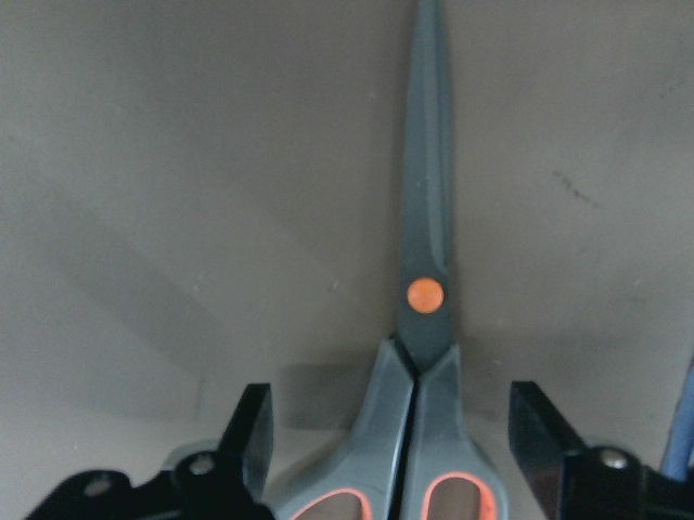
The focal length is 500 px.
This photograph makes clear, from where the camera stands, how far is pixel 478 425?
0.510 ft

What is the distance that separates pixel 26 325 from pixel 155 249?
0.046 metres

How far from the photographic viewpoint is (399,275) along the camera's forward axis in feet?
0.482

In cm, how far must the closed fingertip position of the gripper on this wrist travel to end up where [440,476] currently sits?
2.0

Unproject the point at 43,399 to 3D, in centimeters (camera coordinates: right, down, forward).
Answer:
(-9.4, 4.3, 15.3)

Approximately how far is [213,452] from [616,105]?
0.139 m

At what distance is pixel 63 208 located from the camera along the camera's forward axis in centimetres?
14.4

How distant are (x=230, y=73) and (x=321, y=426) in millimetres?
107

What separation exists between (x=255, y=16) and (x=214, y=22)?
0.037 ft

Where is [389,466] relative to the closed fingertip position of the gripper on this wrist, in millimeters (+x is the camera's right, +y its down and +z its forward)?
(-1, 3, -12)

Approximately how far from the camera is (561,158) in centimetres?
14.2

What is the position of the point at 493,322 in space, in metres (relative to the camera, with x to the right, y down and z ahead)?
(0.042, 0.019, 0.150)

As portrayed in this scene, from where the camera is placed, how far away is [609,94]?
13.9cm

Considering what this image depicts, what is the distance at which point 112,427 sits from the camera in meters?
0.155

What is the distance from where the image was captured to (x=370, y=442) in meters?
0.148

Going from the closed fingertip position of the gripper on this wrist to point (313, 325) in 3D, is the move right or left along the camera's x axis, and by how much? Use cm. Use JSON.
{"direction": "left", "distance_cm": 2.3}

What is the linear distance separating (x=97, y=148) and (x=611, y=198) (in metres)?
0.147

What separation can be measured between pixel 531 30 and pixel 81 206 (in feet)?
0.442

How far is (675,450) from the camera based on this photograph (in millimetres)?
158

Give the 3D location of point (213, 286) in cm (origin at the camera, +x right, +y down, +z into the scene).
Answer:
(-4.1, 0.8, 14.7)

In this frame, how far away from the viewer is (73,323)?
5.88 inches
